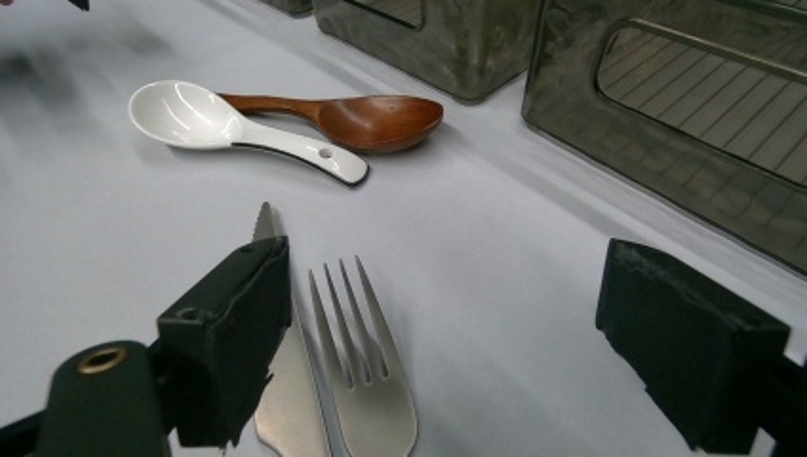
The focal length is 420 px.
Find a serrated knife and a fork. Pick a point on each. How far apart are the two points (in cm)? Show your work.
Serrated knife: pixel (290, 423), depth ≈ 12.5 cm
Fork: pixel (377, 416), depth ≈ 12.6 cm
Offset in the image plane ≈ 2.7 cm
Depth offset = 12.6 - 12.5 = 0.1 cm
Total distance = √(offset in the image plane² + depth offset²) = √(2.7² + 0.1²) = 2.7 cm
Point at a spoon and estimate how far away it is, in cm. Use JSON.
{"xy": [179, 113], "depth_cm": 22.0}
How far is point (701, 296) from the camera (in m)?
0.068
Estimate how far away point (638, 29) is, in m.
0.139
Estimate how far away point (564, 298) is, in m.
0.146
